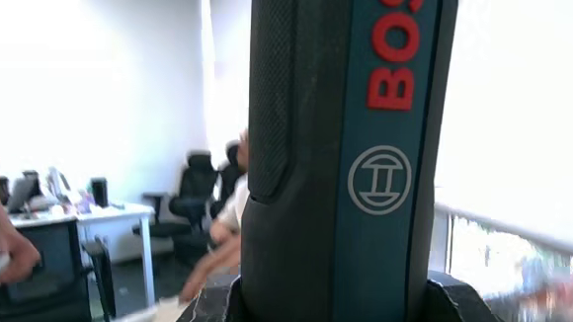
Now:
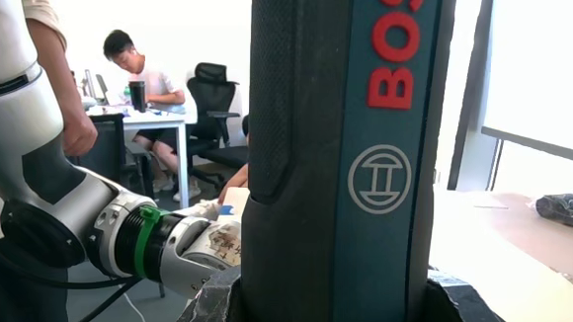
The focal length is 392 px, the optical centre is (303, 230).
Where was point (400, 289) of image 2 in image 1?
on the gripper
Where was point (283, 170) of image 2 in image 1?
on the gripper
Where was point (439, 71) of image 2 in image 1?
on the gripper
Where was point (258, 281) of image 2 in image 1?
on the gripper
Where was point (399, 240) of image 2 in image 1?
on the gripper
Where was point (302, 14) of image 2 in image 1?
on the gripper
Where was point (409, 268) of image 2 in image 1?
on the gripper
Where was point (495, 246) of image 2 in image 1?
out of view
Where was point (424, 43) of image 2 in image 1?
on the gripper
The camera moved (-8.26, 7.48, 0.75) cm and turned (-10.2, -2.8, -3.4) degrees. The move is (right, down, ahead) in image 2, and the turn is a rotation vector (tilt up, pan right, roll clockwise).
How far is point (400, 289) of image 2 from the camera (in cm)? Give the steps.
In image 1: it moves with the camera, so can't triangulate
Estimated depth ≈ 7.1 cm
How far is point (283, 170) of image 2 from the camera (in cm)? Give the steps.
In image 1: it moves with the camera, so can't triangulate
Estimated depth ≈ 6.5 cm
